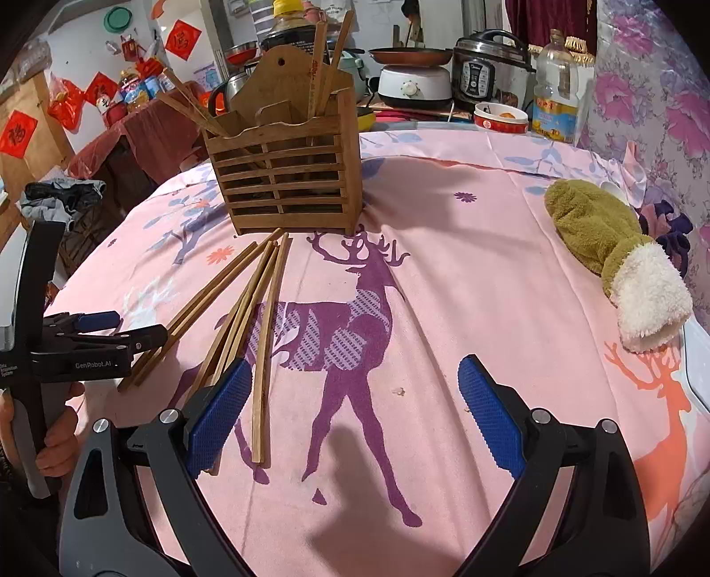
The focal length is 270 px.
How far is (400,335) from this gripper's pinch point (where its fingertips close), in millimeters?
53

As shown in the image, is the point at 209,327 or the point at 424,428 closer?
the point at 424,428

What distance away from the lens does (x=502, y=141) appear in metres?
0.39

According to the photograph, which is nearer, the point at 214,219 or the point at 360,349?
the point at 360,349

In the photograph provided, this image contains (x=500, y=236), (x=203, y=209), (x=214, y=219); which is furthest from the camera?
(x=203, y=209)

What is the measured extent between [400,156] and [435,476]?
0.39 metres

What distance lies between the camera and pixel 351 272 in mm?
222

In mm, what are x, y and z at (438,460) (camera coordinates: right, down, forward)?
(43, 93, 116)

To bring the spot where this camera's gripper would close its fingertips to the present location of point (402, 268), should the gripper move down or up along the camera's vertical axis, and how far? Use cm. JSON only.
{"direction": "up", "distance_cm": 4.9}

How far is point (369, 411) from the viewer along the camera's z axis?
0.467 feet

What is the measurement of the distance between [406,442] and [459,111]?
836 millimetres

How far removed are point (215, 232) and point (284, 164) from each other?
13.7 cm

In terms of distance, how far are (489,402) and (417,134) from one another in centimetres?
47.2

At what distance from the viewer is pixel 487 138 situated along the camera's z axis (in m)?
0.40

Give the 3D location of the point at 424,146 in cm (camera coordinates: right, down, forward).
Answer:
(11.1, -22.3, 39.6)

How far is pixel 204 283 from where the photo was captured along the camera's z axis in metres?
0.24

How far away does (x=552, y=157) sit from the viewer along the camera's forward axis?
35.5 cm

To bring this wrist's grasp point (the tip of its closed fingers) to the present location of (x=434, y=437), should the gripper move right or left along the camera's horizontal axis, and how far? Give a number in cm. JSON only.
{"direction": "right", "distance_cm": 4.1}

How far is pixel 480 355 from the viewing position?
0.511 feet

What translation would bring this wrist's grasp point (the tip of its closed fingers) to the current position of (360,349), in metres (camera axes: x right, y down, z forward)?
(0.002, 0.006, 0.042)

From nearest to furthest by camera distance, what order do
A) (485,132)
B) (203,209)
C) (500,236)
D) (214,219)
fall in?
1. (500,236)
2. (214,219)
3. (203,209)
4. (485,132)

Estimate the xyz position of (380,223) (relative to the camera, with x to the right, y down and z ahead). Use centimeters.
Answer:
(2.4, -5.9, 26.4)

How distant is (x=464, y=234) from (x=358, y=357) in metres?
0.15

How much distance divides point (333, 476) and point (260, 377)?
0.08 m

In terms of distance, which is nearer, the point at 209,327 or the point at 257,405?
the point at 257,405

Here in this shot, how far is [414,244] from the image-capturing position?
23.6cm

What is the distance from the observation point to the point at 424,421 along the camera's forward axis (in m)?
0.13
